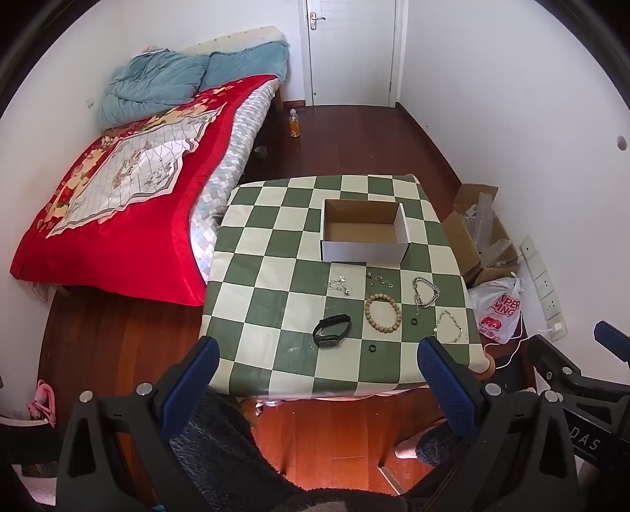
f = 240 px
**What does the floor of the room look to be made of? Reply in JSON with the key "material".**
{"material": "wood"}

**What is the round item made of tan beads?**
A beaded bracelet

**Figure out whether the black wristband at pixel (332, 331) or the green-and-cream checked table at pixel (276, 252) is nearer the camera.**
Going with the black wristband.

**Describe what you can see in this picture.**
A small bedroom with a bed on the left and, in the middle, a table with a checkered cloth that holds an open box and several pieces of jewelry, with black gripper arms at the bottom of the view.

